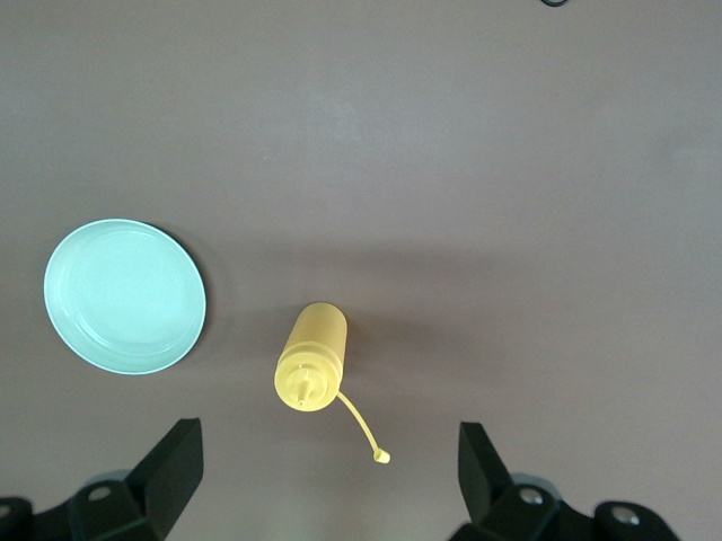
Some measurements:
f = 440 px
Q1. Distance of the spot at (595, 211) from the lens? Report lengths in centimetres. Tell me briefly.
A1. Relative to the camera, the spot at (595, 211) sits at a depth of 53.7 centimetres.

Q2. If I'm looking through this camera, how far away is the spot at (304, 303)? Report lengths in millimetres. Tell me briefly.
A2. Measured from the camera, the spot at (304, 303) is 561 millimetres away.

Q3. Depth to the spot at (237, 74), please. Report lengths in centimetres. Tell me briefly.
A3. Seen from the camera, the spot at (237, 74) lies at a depth of 50.5 centimetres.

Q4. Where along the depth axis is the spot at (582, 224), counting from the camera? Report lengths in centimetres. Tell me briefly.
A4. Along the camera's viewing axis, the spot at (582, 224) is 54.0 centimetres out.

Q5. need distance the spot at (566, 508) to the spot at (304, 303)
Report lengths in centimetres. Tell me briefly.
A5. As the crow flies, the spot at (566, 508) to the spot at (304, 303) is 47.2 centimetres.

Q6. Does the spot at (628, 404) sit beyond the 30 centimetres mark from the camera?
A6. Yes.

